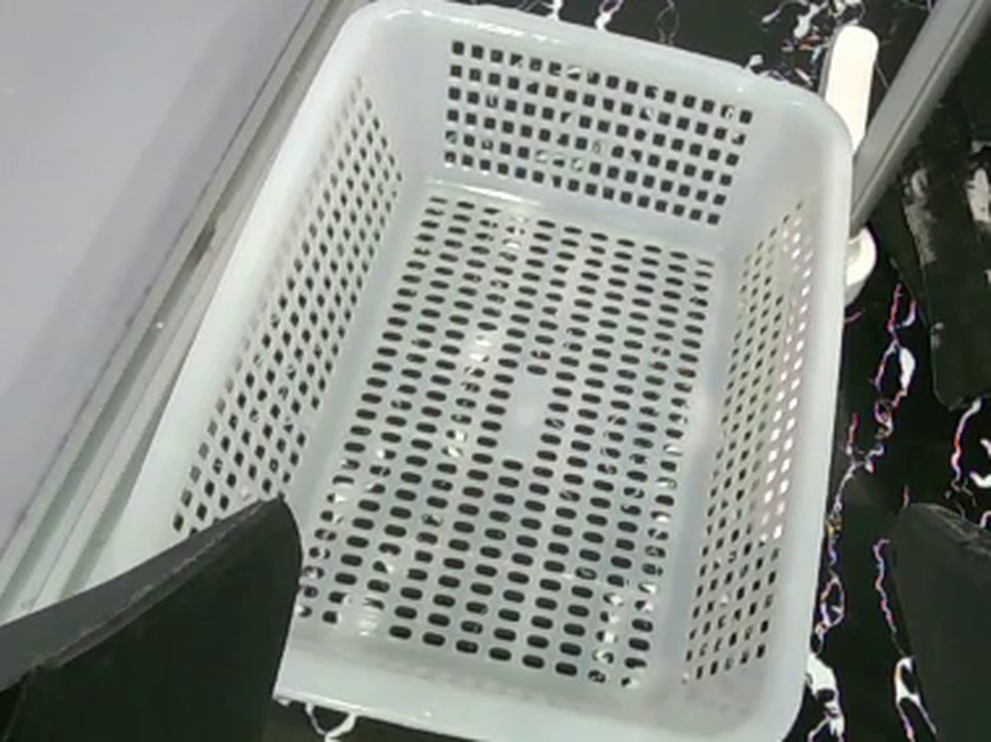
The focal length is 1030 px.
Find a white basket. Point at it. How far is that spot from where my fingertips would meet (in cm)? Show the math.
Where the fingertips would meet: at (603, 533), depth ≈ 14.9 cm
White basket: at (517, 339), depth ≈ 55.5 cm
Ahead = object depth - fingertip depth = 55.5 - 14.9 = 40.6 cm
Right of the fingertips ≈ -5.2 cm
Down from the fingertips ≈ -5.2 cm
Straight-line distance = sqrt(ahead^2 + right^2 + down^2) = sqrt(40.6^2 + (-5.2)^2 + (-5.2)^2) = 41.3 cm
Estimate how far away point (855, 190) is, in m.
0.526
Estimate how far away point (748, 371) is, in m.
0.524
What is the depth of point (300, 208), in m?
0.471
